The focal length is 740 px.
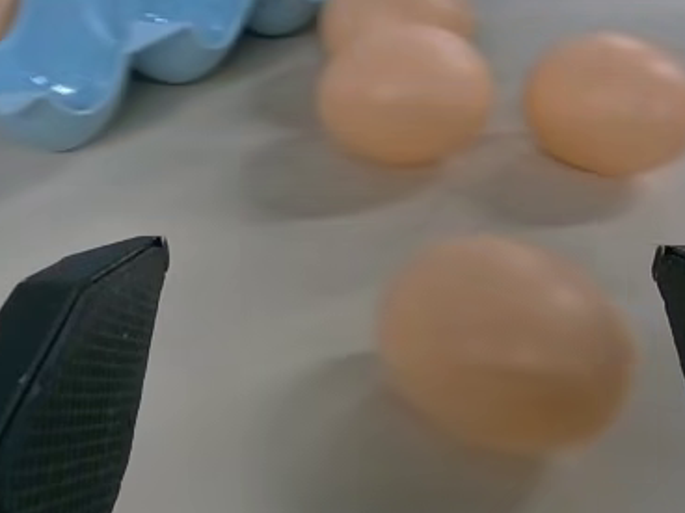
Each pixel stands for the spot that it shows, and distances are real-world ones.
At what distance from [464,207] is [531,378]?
84 millimetres

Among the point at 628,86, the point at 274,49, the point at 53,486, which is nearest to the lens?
the point at 53,486

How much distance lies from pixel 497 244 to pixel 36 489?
0.321 feet

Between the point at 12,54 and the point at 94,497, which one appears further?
the point at 12,54

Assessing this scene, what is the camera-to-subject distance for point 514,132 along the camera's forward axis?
0.233m

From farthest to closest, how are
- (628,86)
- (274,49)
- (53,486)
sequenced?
1. (274,49)
2. (628,86)
3. (53,486)

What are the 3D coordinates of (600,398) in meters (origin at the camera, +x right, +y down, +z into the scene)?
(0.046, 0.026, 0.132)

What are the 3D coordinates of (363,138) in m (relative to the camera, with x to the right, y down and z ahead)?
(0.006, -0.033, 0.200)

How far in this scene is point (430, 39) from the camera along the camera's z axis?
195 mm

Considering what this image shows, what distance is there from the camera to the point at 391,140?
19.9cm

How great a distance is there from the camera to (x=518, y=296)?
13.3 cm

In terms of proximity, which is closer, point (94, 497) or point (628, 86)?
point (94, 497)

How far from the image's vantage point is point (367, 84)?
0.193 metres

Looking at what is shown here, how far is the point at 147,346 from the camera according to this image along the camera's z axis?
9.8 cm

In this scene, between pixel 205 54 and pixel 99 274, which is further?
pixel 205 54

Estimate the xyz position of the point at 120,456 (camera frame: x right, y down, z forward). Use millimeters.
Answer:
(-26, 23, 86)

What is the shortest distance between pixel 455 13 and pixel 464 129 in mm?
51

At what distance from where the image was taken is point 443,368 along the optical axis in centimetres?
13.5

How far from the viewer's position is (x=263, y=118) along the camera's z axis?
0.237 meters

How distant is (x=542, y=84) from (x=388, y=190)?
5.3 cm

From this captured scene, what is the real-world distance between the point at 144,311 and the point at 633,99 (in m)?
0.153

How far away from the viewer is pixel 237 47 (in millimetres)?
270

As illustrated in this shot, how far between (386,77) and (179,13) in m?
0.088
